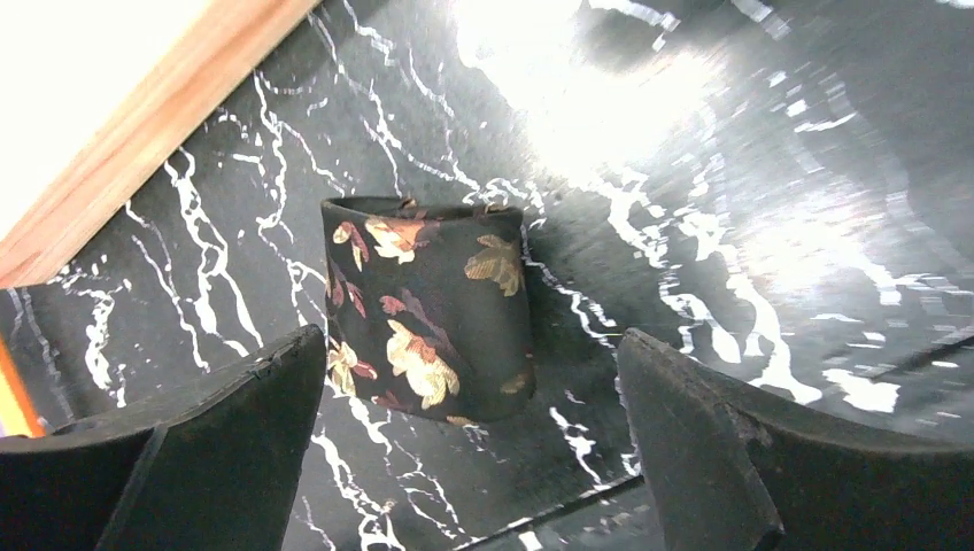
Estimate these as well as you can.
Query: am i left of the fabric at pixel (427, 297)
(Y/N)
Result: N
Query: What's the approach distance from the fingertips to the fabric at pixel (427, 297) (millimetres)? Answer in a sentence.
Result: In the pointing direction, the distance still to close between the jaws and the fabric at pixel (427, 297) is 25 mm.
